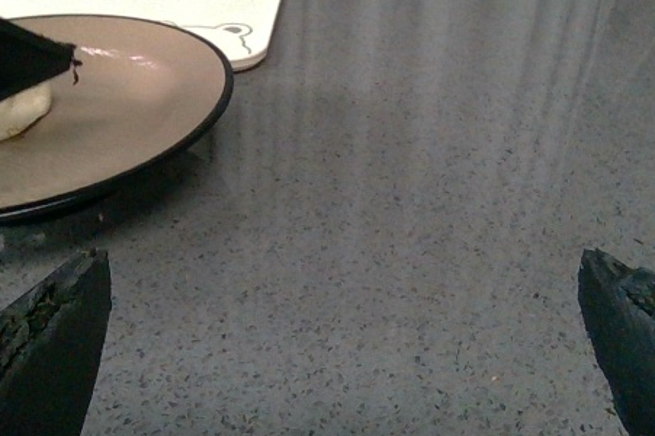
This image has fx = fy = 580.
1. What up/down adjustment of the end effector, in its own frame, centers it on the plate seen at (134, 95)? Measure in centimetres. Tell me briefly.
Shift 8.4 centimetres down.
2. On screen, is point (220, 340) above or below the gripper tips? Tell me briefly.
In the frame, point (220, 340) is below the gripper tips.
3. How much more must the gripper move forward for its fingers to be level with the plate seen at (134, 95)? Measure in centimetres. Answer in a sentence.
Depth-wise, along the approach, the plate seen at (134, 95) lies in front of the fingers by 24.0 centimetres.
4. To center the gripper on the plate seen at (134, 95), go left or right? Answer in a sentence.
Relative to the end effector, the plate seen at (134, 95) falls on the left.
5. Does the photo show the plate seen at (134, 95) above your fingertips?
Yes.
